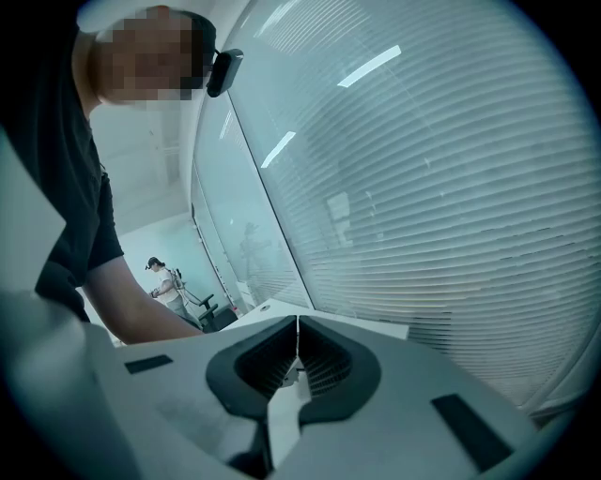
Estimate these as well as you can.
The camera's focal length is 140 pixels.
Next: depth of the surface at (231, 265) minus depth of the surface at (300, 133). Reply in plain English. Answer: Along the optical axis, the surface at (231, 265) is offset behind the surface at (300, 133) by 98.8 cm.
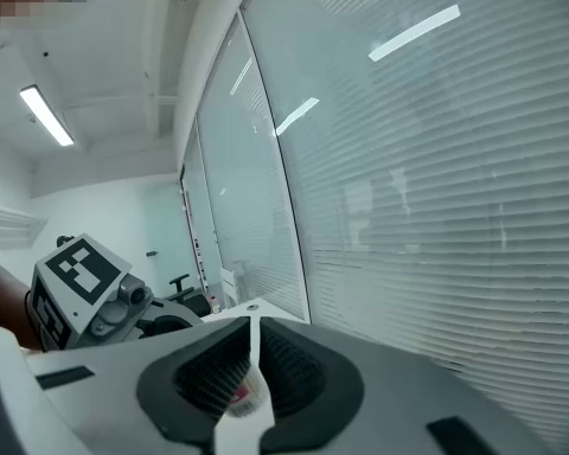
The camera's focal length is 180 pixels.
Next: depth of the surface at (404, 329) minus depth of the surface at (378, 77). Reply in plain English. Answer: Along the optical axis, the surface at (404, 329) is offset behind the surface at (378, 77) by 6.5 cm.
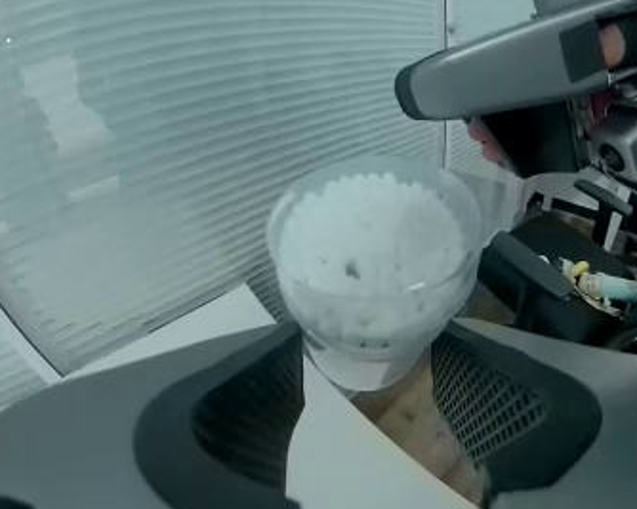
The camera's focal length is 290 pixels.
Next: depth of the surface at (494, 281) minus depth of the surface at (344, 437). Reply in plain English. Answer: Along the optical axis, the surface at (494, 281) is offset behind the surface at (344, 437) by 46.3 cm.
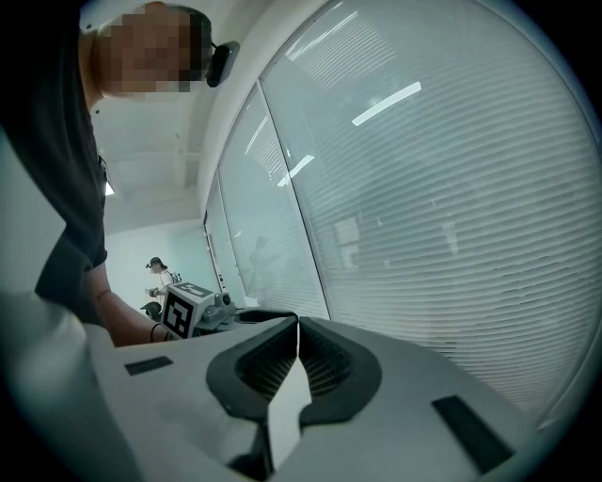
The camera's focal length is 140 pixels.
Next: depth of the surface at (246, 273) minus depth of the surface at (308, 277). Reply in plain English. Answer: Along the optical axis, the surface at (246, 273) is offset behind the surface at (308, 277) by 55.7 cm.
